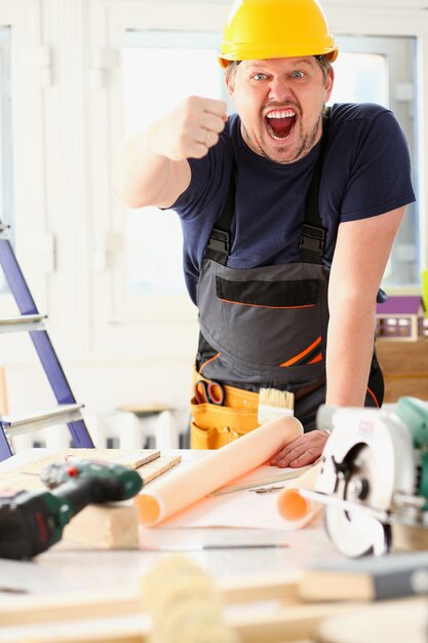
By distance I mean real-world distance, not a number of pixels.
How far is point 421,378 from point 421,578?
102 inches

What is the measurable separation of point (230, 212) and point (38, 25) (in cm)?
171

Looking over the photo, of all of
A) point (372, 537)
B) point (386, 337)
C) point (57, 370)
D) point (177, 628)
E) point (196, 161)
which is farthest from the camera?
point (386, 337)

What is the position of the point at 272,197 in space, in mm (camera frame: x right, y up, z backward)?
(129, 273, -1970)

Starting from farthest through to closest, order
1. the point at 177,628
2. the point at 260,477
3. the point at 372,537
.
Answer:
the point at 260,477 > the point at 372,537 > the point at 177,628

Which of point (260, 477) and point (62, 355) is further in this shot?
point (62, 355)

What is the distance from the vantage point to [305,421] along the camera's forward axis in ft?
6.83

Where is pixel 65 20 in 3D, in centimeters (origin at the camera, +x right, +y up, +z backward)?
(-55, 111, -330)

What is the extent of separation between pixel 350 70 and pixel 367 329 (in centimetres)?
205

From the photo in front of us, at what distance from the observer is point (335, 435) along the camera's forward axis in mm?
1079

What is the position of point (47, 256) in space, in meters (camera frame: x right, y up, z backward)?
(-0.62, 0.24, -3.31)

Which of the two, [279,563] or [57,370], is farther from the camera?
[57,370]

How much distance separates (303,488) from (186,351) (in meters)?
2.18

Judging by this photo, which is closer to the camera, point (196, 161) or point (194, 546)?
point (194, 546)

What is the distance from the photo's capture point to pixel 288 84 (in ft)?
6.00

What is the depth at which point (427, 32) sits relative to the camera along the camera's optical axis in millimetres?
3590

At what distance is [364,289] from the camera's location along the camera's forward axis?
72.1 inches

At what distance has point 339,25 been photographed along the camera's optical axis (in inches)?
138

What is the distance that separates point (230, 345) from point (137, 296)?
140cm

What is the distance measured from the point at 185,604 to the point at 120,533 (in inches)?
20.2

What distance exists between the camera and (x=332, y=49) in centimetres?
186

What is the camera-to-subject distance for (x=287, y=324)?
6.72 ft

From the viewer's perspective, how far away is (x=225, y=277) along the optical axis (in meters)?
2.04
